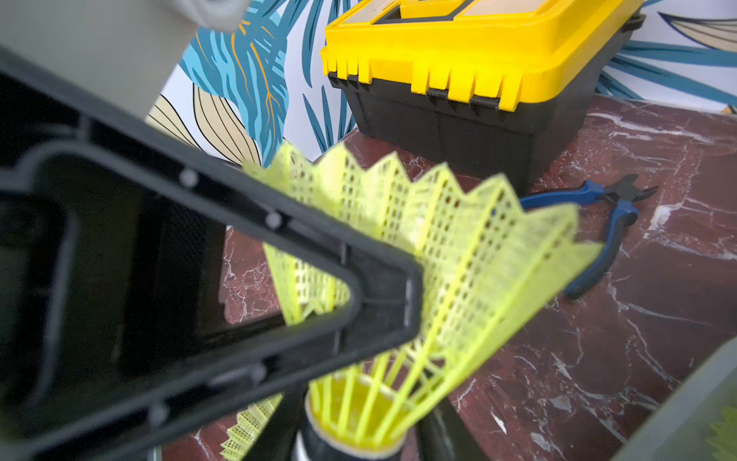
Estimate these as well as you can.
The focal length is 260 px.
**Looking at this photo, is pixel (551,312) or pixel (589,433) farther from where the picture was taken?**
pixel (551,312)

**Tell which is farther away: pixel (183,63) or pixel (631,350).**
pixel (183,63)

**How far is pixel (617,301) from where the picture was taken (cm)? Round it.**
23 centimetres

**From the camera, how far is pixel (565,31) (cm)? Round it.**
20 centimetres

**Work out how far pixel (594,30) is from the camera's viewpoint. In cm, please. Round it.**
20 centimetres

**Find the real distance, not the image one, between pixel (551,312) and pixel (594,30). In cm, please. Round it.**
22 centimetres

